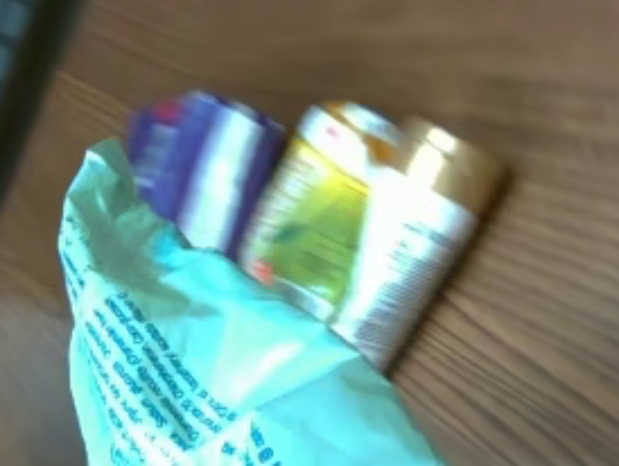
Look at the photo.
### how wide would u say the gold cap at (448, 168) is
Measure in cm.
2.4 centimetres.

